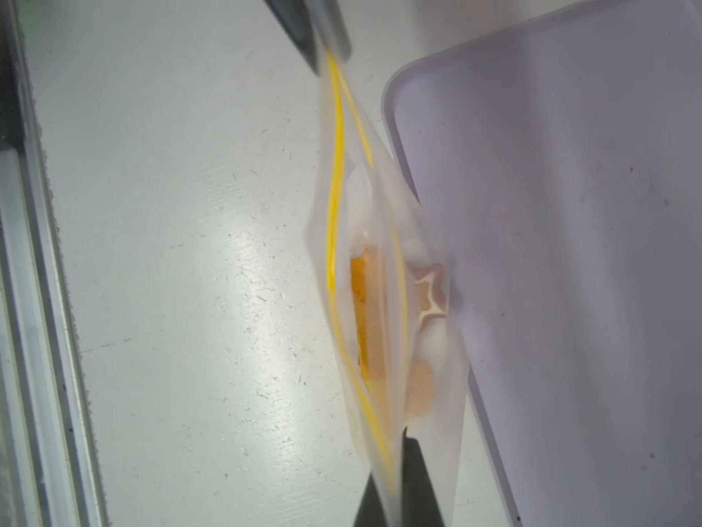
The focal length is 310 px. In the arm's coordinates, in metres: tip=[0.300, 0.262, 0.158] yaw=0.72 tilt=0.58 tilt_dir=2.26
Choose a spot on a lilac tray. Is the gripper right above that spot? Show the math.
Lilac tray: at (591, 164)
Spot straight below the gripper: (366, 374)
Offset right in the image ≈ 0.182 m
Offset up in the image ≈ 0.159 m
Image right, in the arm's axes = (cos(yaw), sin(yaw)) = (cos(0.72), sin(0.72)) = (0.752, 0.659)
Image up, in the arm's axes = (-sin(yaw), cos(yaw)) = (-0.659, 0.752)
Move = offset right × image right + offset up × image up = 0.182 × (0.752, 0.659) + 0.159 × (-0.659, 0.752) = (0.032, 0.240) m
Target = tip + move = (0.300, 0.262) + (0.032, 0.240) = (0.332, 0.502) m
Length of the move = √(0.032² + 0.240²) = 0.242 m
Lined up (within 0.02 m)? 0.242 ≥ 0.02, so no
